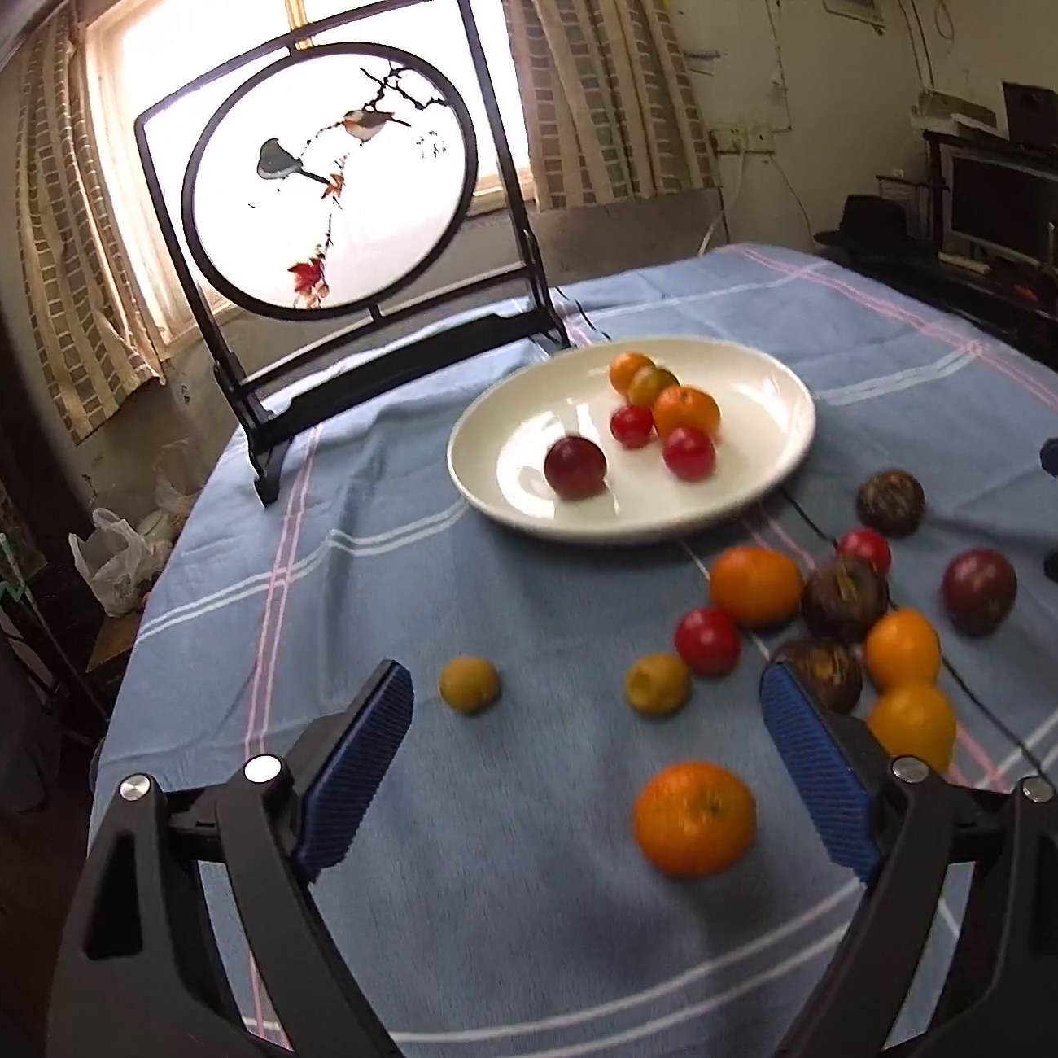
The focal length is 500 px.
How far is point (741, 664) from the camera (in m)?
0.214
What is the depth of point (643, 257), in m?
1.132
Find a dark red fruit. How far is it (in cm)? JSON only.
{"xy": [573, 465], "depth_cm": 29.7}
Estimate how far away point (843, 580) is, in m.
0.203
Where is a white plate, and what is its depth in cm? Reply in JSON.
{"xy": [500, 442], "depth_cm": 37.5}
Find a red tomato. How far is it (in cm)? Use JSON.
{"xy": [708, 644], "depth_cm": 20.5}
